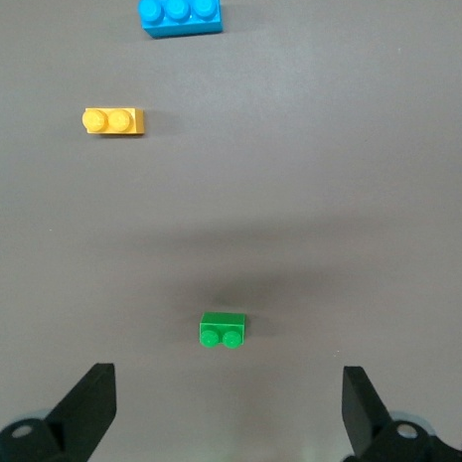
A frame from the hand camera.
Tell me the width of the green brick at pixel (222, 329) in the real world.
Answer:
63 mm.
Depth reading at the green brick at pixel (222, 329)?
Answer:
537 mm.
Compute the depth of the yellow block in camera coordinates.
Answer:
469 mm.
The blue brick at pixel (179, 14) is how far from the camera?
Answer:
437 mm.
